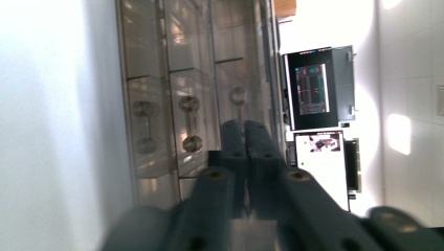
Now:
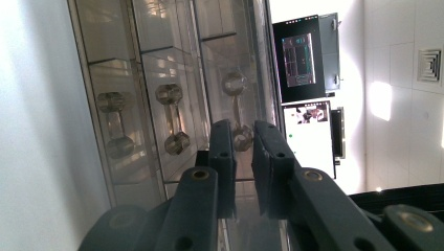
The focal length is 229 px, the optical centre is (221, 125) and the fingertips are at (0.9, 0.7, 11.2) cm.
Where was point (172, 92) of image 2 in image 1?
[191, 102]
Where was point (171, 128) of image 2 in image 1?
[188, 131]
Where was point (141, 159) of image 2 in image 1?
[162, 156]
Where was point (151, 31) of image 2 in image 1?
[177, 56]
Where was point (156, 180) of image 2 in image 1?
[173, 175]
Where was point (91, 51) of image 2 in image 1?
[130, 70]
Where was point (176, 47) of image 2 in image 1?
[196, 69]
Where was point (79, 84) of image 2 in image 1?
[119, 94]
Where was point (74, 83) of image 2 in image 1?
[116, 93]
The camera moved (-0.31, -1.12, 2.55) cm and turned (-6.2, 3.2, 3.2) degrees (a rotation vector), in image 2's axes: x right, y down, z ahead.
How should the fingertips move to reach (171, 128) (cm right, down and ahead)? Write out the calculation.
Same point in image 1: (188, 131)
Lens distortion: small
Corrected for the turn = (188, 131) rotated by (6.2, -3.2, -3.2) degrees = (174, 108)
Parallax in y = 108 - 128 = -20 px
Pixels from centre = 108 - 125 = -17 px
Depth = (focal length × move down - pixels from centre × move ahead) / parallax = (229 × (-1.12) - (-17) × 2.55) / (-20) = (-256.48 - (-43.35)) / (-20) = -213.13 / (-20) = 10.7 cm
Right of the camera = (x - centre x) × depth / focal length = (171 - 221) × 10.7 / 229 = -2.3 cm
Down from the camera = (y - centre y) × depth / focal length = (128 - 125) × 10.7 / 229 = 0.1 cm
Offset = (right, down, depth) - fingertips = (-2.3, 0.1, 10.7) - (0.9, 0.7, 11.2) = (-3.2, -0.6, -0.5) cm
Would closing now pinch that exact spot? maybe
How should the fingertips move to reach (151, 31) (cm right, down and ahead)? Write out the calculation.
Same point in image 1: (177, 56)
Lens distortion: small
Corrected for the turn = (177, 56) rotated by (6.2, -3.2, -3.2) degrees = (157, 30)
Parallax in x = 157 - 151 = 6 px, too small to triangulate
Depth by eye ≈ 11.8 cm
Right of the camera = (x - centre x) × depth / focal length = (151 - 221) × 11.8 / 229 = -3.6 cm
Down from the camera = (y - centre y) × depth / focal length = (31 - 125) × 11.8 / 229 = -4.8 cm
Offset = (right, down, depth) - fingertips = (-3.6, -4.8, 11.8) - (0.9, 0.7, 11.2) = (-4.5, -5.5, 0.6) cm
Would closing now pinch that exact spot? no
